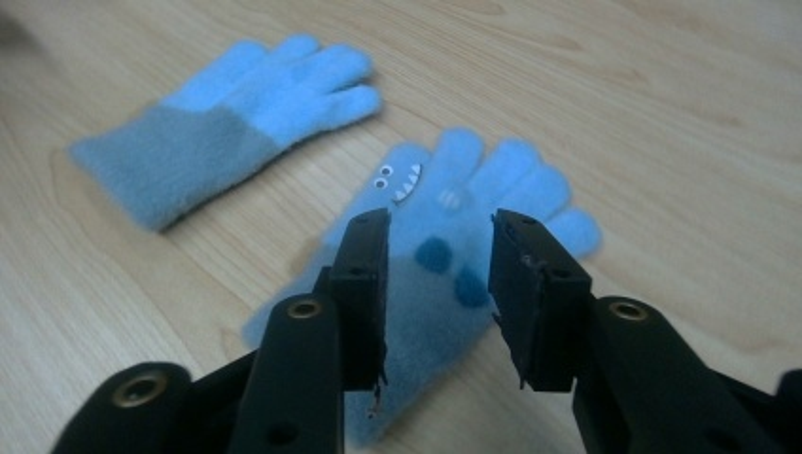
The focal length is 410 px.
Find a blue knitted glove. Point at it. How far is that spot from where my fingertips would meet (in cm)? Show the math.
Where the fingertips would meet: pixel (432, 250), depth ≈ 11.2 cm
Blue knitted glove: pixel (269, 97), depth ≈ 18.6 cm
Forward = object depth - fingertip depth = 18.6 - 11.2 = 7.4 cm
Right of the fingertips ≈ -6.8 cm
Down from the fingertips ≈ -6.5 cm
Distance = √(forward² + right² + down²) = √(7.4² + (-6.8)² + (-6.5)²) = 12.0 cm
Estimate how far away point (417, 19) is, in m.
0.235
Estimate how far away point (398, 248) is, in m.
0.156
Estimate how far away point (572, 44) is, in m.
0.224
